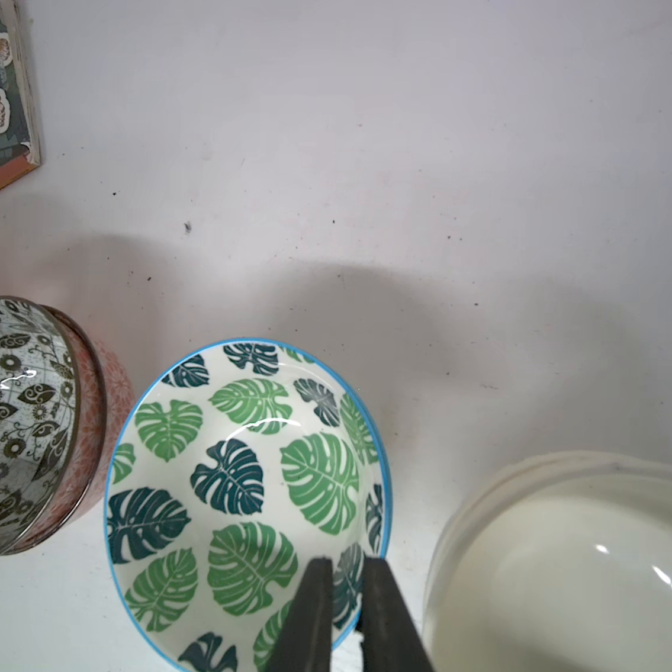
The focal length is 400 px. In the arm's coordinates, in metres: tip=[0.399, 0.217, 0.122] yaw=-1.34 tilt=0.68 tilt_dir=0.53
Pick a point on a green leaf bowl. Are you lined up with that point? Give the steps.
Green leaf bowl: at (235, 485)
Where the gripper would land if lowered vertically: (374, 531)
Error right in the image ~ -0.078 m
Error up in the image ~ 0.007 m
Image right, in the arm's axes = (cos(yaw), sin(yaw)) = (cos(-1.34), sin(-1.34)) = (0.229, -0.973)
Image up, in the arm's axes = (-sin(yaw), cos(yaw)) = (0.973, 0.229)
Move = error right * image right + error up * image up = -0.078 * (0.229, -0.973) + 0.007 * (0.973, 0.229) = (-0.011, 0.077) m
Goal = tip + move = (0.399, 0.217) + (-0.011, 0.077) = (0.388, 0.294) m
Length of the move = sqrt((-0.011)**2 + 0.077**2) = 0.078 m
Lined up (within 0.02 m)? 0.078 >= 0.02, so no
